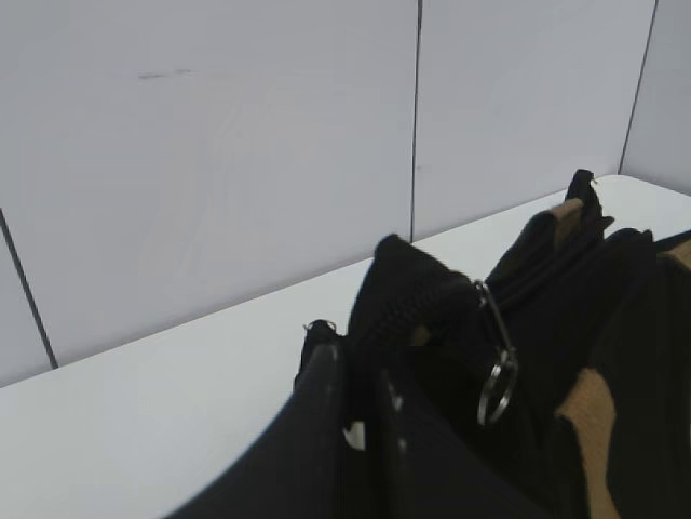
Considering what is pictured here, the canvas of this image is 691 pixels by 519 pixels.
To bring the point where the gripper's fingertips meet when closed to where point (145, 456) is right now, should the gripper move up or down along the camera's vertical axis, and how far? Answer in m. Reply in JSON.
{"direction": "down", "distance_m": 0.117}

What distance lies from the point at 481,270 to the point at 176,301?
33.9 centimetres

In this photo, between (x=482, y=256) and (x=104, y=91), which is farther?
(x=482, y=256)

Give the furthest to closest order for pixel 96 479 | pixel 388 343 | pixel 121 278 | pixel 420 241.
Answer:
1. pixel 420 241
2. pixel 121 278
3. pixel 96 479
4. pixel 388 343

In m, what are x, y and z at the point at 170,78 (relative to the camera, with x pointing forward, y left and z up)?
(0.445, 0.149, 0.138)

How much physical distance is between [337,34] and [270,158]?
13.5 centimetres

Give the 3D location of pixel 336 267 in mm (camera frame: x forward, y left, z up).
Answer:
(630, 15, -28)

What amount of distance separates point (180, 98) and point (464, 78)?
1.080ft

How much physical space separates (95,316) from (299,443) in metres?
0.474

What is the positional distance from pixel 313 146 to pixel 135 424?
0.303m

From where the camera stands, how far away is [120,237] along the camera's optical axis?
477 millimetres

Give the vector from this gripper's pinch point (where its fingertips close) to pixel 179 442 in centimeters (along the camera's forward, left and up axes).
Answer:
(26.8, 12.5, -11.2)

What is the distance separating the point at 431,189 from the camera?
66.6cm

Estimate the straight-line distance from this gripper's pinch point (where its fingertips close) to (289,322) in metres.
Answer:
0.410

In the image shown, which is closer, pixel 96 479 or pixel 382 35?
pixel 96 479

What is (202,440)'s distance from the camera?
0.391 m

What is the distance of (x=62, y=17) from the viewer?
0.388m

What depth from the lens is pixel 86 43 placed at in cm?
40.3

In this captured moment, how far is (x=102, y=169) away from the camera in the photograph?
1.464 ft

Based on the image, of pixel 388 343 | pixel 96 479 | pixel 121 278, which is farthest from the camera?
pixel 121 278

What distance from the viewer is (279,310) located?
1.776ft

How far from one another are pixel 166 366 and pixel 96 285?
0.100 metres

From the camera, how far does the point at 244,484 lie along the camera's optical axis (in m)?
0.068

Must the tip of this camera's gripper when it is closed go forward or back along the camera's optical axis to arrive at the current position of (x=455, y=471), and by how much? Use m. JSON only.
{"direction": "back", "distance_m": 0.048}

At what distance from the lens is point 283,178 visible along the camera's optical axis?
1.780 ft

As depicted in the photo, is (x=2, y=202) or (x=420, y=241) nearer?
(x=2, y=202)

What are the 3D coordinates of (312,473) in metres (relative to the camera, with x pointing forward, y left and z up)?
(0.071, 0.005, -0.030)
